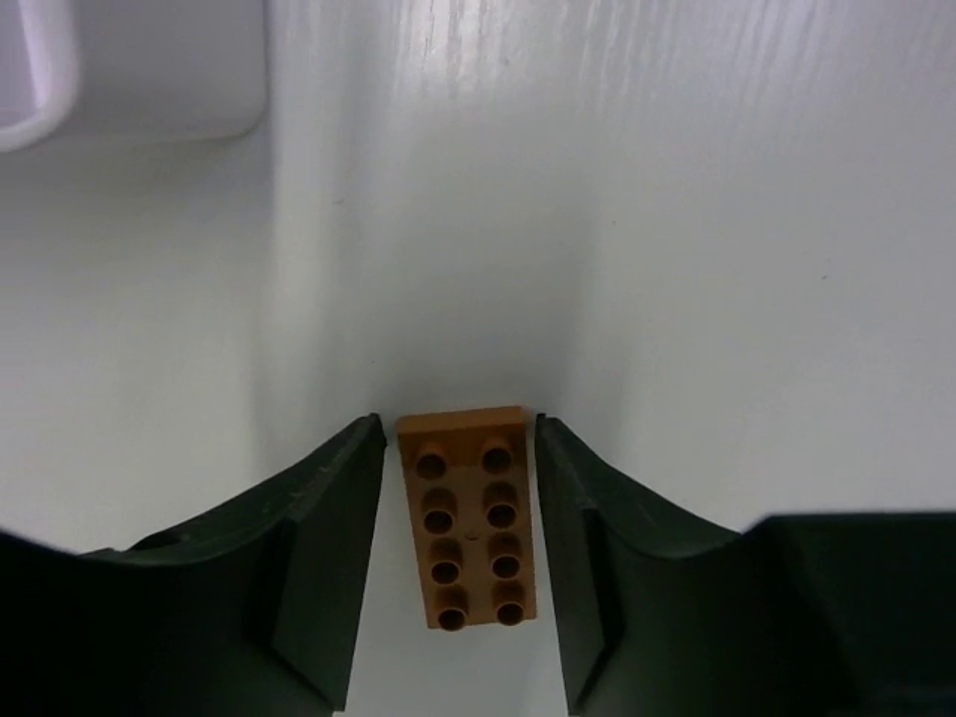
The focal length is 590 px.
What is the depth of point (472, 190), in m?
0.13
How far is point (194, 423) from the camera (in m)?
0.15
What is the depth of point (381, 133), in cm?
12.5
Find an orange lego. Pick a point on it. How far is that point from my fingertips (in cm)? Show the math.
Where the fingertips would meet: pixel (457, 432), depth ≈ 14.9 cm
Orange lego: pixel (463, 456), depth ≈ 14.3 cm
Ahead = object depth − fingertip depth = 14.3 − 14.9 = -0.6 cm
Right of the fingertips ≈ 0.2 cm
Down from the fingertips ≈ 0.5 cm
Distance = √(ahead² + right² + down²) = √((-0.6)² + 0.2² + 0.5²) = 0.8 cm
